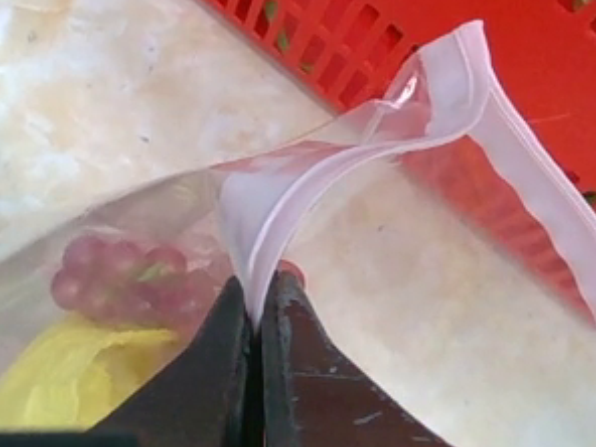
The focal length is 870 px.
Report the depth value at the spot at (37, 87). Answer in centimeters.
45.8
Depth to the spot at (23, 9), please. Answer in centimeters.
47.0
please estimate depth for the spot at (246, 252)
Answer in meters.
0.142
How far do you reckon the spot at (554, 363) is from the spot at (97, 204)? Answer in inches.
10.7
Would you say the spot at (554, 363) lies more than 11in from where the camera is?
yep
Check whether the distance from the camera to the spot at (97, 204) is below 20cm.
nope
